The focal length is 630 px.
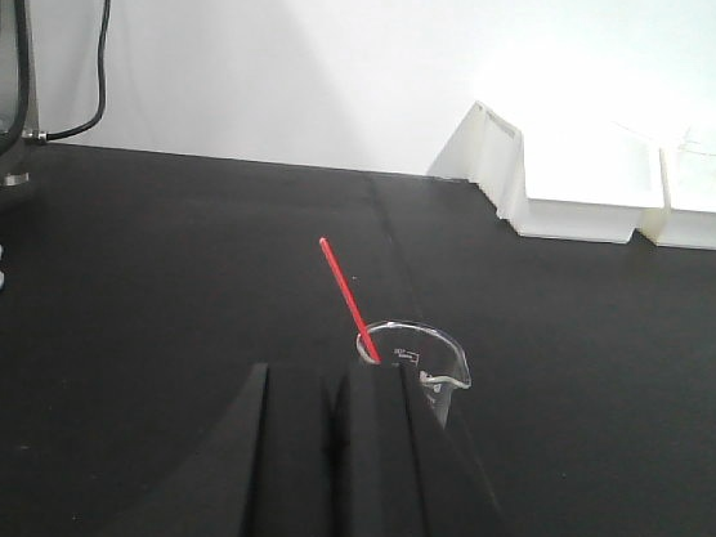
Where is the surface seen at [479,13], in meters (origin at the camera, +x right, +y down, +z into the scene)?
(0.154, -0.324, 0.806)

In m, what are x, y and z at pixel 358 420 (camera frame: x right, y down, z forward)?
(0.000, 0.022, 0.093)

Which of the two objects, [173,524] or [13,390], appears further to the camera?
[13,390]

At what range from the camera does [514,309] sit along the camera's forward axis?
555mm

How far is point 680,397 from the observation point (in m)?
0.465

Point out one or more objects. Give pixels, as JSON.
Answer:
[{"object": "black cable", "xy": [99, 56]}, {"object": "small glass beaker", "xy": [428, 358]}, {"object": "red spoon", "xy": [349, 295]}]

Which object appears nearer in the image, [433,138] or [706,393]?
[706,393]

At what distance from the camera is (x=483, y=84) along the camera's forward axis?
847mm

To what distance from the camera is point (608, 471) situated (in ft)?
1.255

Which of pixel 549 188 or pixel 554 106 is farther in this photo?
pixel 554 106

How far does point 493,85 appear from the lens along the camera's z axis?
84.9 cm

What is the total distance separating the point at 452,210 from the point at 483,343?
0.968 ft

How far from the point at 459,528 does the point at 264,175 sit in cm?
75.4

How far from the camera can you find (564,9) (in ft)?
2.676

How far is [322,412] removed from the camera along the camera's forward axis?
9.8cm

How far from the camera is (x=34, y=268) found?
50.7 centimetres

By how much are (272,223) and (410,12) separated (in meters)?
0.344

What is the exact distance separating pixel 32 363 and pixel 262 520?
374 millimetres
